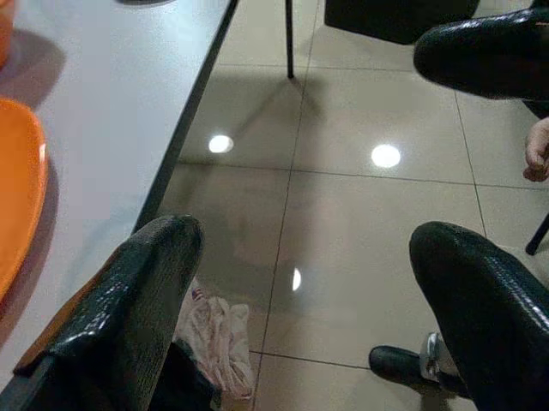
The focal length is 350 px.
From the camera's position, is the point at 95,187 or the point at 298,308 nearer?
the point at 95,187

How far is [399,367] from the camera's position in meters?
0.714

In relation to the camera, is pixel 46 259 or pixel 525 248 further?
pixel 525 248

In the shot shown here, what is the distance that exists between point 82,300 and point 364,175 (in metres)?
1.011

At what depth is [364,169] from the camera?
1.033m

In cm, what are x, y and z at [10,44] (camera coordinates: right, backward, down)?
(-23.0, -29.8, -14.0)

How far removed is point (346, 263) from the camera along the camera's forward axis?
88.0cm

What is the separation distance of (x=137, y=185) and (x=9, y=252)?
0.070 meters

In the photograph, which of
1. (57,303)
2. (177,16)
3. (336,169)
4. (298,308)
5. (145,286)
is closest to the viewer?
(145,286)

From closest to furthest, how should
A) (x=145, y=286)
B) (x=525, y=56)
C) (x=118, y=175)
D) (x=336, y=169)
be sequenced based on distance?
(x=145, y=286), (x=525, y=56), (x=118, y=175), (x=336, y=169)

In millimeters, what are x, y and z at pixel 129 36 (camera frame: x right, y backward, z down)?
(-124, -289, -143)

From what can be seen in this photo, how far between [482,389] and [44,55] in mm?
357

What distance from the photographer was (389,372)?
2.384ft

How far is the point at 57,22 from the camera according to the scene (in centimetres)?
31.1

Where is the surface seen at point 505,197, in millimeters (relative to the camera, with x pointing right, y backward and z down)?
(643, -976, -26)

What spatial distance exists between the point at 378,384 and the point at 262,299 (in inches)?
12.41

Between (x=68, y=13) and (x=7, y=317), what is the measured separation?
0.286m

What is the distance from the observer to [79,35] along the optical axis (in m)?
0.296

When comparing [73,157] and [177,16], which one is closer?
[73,157]

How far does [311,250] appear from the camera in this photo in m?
0.906

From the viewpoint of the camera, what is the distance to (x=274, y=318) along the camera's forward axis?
2.724ft

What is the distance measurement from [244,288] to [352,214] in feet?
1.150

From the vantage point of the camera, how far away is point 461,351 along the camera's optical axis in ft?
0.250
